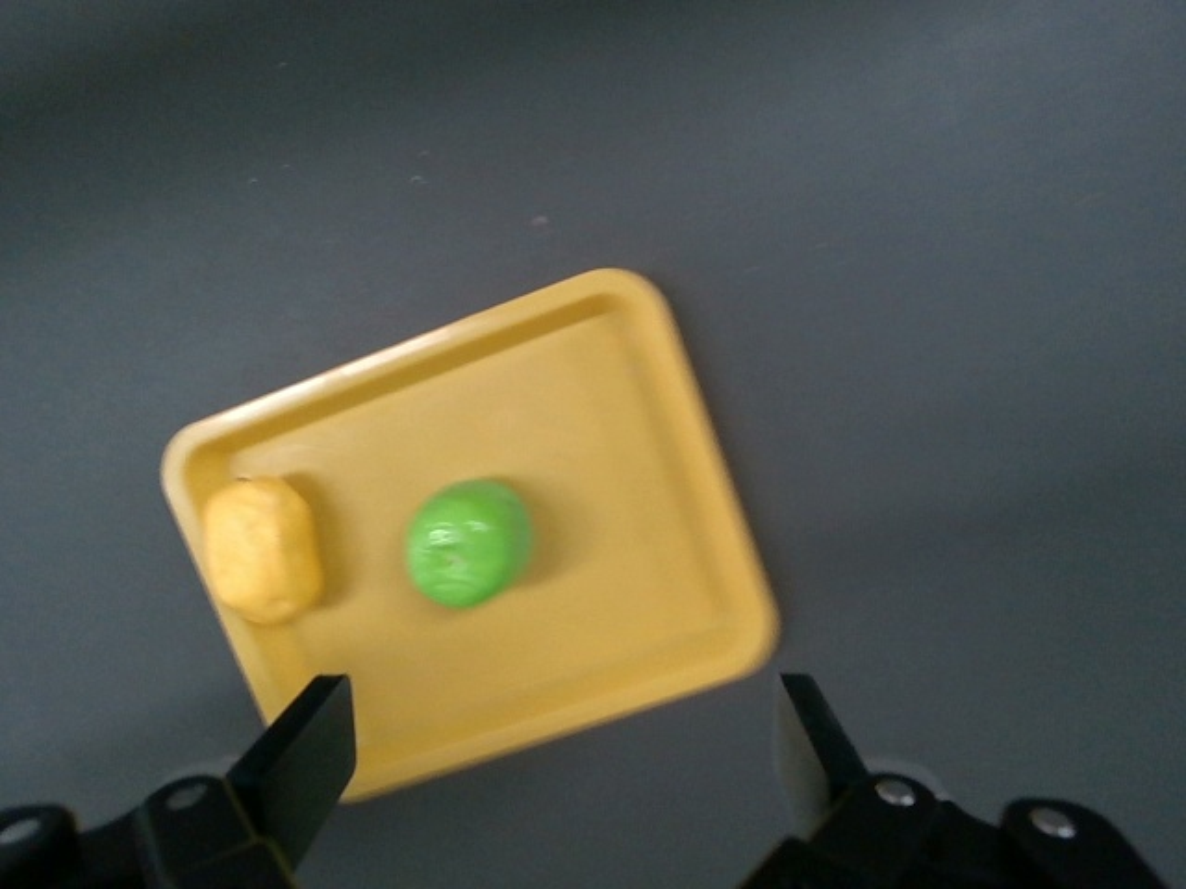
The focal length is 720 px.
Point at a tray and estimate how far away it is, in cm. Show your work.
Position in the image: (630, 428)
Edge pixels: (397, 345), (541, 742)
Apparent span = sqrt((541 - 397)^2 + (742 - 345)^2) = 422 px
Real span ≈ 26.4 cm
Depth = focal length * real span / apparent span = 720 * 26.4 / 422 = 45.0 cm
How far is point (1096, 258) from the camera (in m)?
0.432
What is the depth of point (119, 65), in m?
0.440
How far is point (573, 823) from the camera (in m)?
0.484
